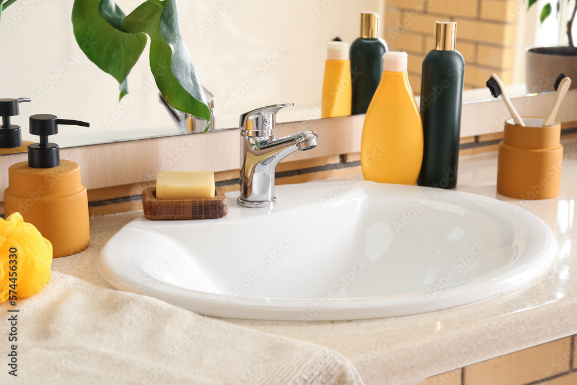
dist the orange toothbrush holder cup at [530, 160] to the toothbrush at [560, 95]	0.1 m
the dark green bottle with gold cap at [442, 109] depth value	1.2 m
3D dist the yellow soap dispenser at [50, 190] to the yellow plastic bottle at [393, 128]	0.4 m
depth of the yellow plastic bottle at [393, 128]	1.2 m
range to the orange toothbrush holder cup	1.2 m
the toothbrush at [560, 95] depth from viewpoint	1.2 m
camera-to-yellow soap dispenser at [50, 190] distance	1.0 m
